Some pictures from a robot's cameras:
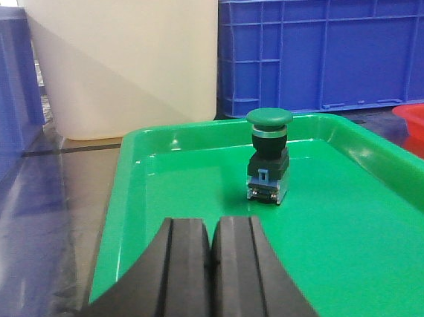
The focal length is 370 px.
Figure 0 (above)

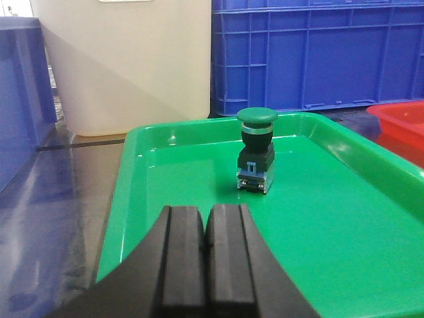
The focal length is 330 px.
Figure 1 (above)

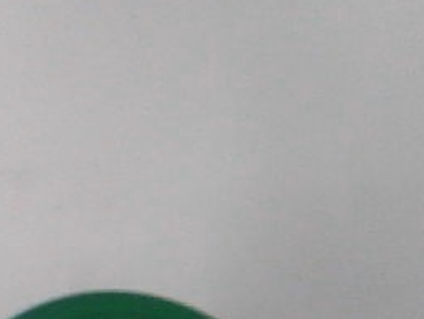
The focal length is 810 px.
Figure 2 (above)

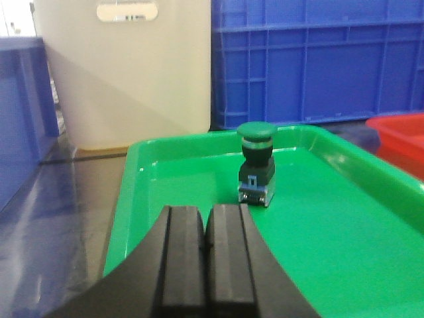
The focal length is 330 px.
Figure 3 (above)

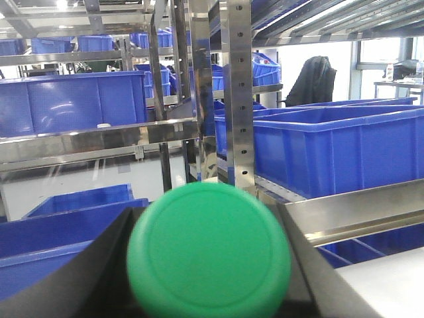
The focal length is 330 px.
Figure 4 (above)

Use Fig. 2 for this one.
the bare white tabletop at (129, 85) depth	0.207 m
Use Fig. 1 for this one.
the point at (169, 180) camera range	0.343 m
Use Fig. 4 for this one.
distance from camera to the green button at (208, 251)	0.074 m
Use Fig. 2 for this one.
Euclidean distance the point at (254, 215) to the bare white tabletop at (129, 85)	0.049 m
